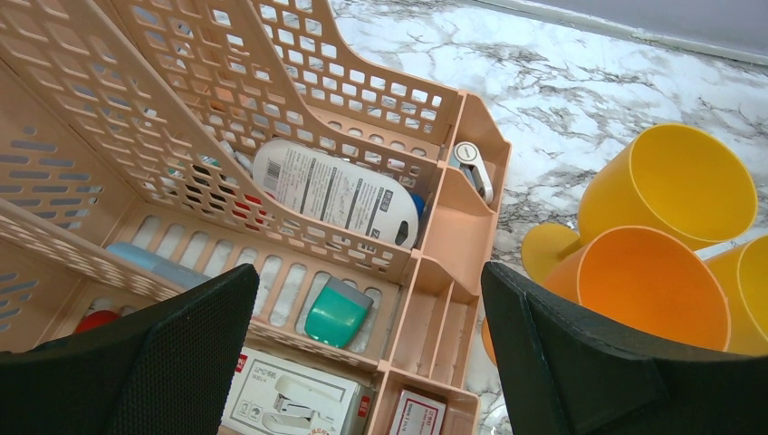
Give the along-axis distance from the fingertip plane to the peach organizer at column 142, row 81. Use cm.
9.2 cm or so.
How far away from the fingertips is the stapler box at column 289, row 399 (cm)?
Something like 16.0 cm.
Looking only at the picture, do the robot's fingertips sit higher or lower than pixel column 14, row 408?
The robot's fingertips are higher in the picture.
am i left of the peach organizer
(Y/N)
N.
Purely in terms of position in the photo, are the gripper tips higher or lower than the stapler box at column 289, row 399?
In the photo, the gripper tips appear higher than the stapler box at column 289, row 399.
